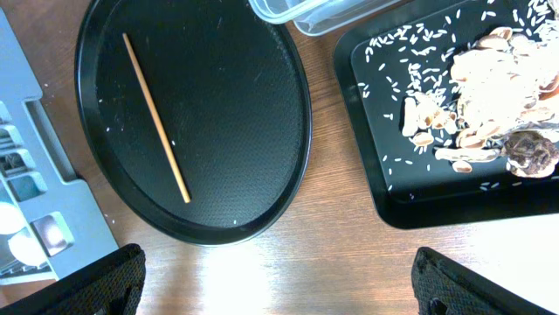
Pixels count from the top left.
- Find the distance between the black rectangular tray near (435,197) and the camera. [centimeters]
- 28.1cm
- Should the end effector go left or right so it's aligned with the black rectangular tray?
- Right
